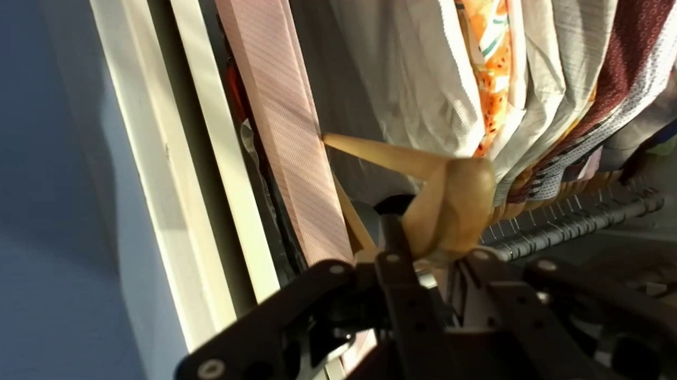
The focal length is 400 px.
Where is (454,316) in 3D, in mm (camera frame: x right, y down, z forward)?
(39, 42, 131)

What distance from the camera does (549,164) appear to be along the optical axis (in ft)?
1.82

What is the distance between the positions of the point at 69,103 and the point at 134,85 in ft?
0.09

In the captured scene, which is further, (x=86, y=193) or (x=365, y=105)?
(x=365, y=105)

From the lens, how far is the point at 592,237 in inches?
28.69

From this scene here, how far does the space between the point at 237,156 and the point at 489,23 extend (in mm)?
286

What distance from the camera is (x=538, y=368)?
0.07 metres

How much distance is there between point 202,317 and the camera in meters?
0.17

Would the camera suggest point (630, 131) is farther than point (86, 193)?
Yes

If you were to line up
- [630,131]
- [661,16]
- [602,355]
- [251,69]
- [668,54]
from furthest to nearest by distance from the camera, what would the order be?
[630,131] > [668,54] > [661,16] > [251,69] > [602,355]

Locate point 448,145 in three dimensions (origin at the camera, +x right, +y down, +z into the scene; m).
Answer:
(0.129, -0.052, 0.464)

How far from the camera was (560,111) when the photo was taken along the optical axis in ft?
1.46

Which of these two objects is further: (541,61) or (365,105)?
(365,105)

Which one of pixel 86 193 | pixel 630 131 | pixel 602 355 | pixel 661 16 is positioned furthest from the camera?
pixel 630 131

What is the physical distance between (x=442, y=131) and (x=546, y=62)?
12.9 centimetres

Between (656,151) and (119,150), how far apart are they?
2.567 feet

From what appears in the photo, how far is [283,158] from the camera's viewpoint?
28.9 cm

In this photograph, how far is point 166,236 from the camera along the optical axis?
0.17 meters

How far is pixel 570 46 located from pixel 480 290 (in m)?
0.41

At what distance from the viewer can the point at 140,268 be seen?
0.16m

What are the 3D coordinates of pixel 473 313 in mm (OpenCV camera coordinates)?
(38, 35, 112)

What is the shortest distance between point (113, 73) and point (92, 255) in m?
0.07

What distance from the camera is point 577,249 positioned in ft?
2.39
